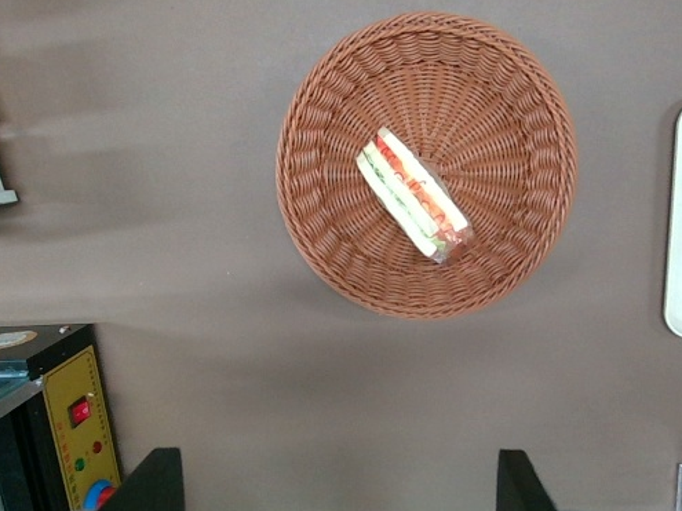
1. From this vantage point, how far off is the yellow panel seen at [70, 418]?
59.1cm
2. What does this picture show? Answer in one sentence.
A wrapped sandwich lies in a round wicker basket on a grey surface, with a black machine with a yellow control panel at the lower left and dark gripper jaws at the bottom edge.
3. The surface at [361, 83] — depth?
55.1cm
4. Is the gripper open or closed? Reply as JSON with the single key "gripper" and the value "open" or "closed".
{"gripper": "open"}
